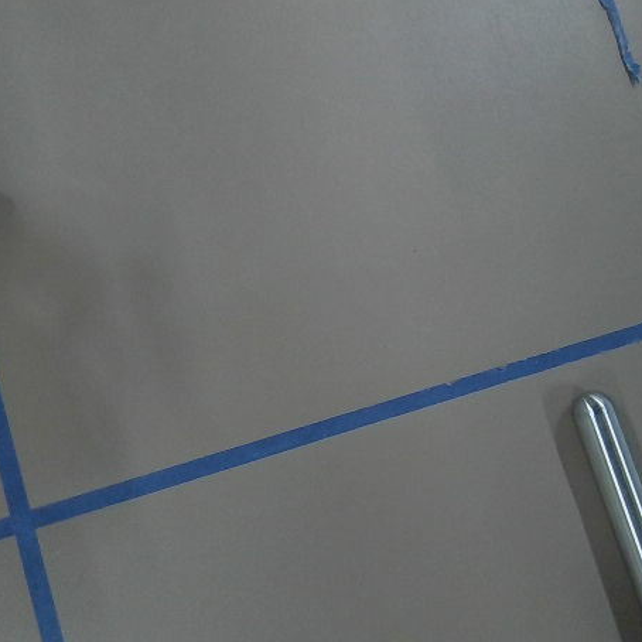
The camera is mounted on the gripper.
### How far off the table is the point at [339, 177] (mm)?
0 millimetres

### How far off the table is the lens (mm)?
364 millimetres

